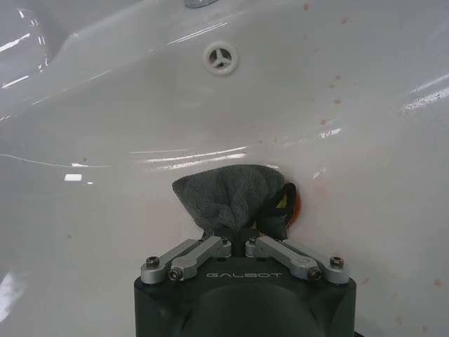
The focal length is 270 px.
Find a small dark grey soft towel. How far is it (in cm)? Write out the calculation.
Position in the image: (223, 196)
Edges: (185, 208), (283, 185)
Size in pixels = √((283 - 185)² + (208 - 185)²) = 101 px
Real size ≈ 8.0 cm
Depth = focal length · real size / size in pixels = 270 · 8.0 / 101 = 21.4 cm
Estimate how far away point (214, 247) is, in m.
0.15
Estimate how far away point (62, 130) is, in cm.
26.4
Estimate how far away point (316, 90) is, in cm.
23.2
